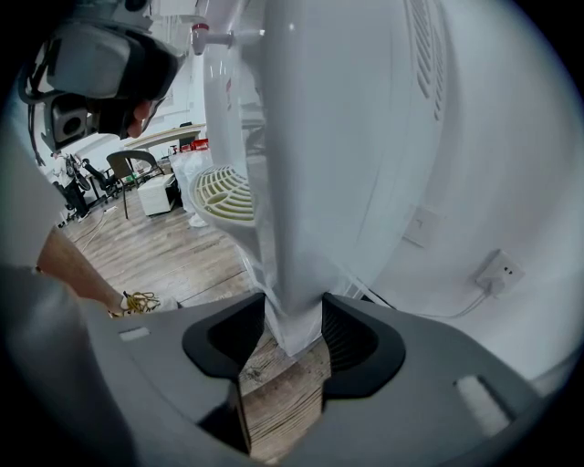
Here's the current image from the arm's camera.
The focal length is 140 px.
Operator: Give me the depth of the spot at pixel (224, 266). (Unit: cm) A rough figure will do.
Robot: 57 centimeters.
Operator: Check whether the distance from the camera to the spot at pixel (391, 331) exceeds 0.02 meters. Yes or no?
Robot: Yes.
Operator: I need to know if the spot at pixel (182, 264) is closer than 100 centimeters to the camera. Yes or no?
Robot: Yes.
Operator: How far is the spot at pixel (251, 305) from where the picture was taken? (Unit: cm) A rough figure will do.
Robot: 8 centimeters.
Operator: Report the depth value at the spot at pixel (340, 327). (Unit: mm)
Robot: 68 millimeters.
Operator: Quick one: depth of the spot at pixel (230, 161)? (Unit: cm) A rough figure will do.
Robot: 21 centimeters.
